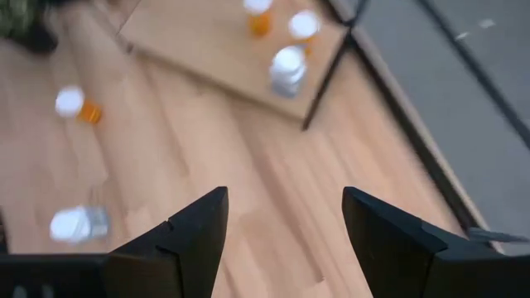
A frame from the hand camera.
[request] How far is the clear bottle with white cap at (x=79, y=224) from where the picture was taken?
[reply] 40.0 cm
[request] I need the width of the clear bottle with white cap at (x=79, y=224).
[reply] 5.2 cm
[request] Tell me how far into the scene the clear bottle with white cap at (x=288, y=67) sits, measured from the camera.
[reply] 39.2 cm
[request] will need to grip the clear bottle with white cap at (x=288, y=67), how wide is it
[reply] 5.3 cm
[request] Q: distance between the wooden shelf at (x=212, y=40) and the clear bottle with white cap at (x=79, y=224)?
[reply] 38.0 cm
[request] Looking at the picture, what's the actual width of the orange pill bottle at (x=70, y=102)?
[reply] 4.5 cm
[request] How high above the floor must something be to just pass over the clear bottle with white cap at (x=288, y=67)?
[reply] 12.9 cm
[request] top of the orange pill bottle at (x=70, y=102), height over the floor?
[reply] 6.7 cm
